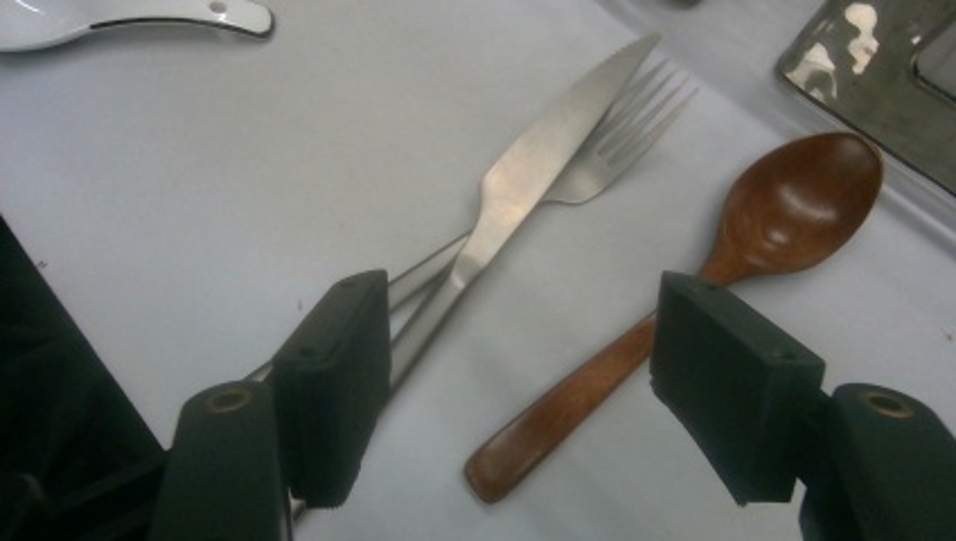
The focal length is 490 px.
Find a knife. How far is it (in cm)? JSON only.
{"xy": [528, 165], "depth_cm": 17.8}
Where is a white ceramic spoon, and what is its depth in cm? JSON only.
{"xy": [37, 30], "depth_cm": 19.6}
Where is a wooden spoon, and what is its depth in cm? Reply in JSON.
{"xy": [801, 197], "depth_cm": 17.1}
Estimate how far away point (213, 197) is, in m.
0.184
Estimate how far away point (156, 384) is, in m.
0.163
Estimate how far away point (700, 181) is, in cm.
19.0
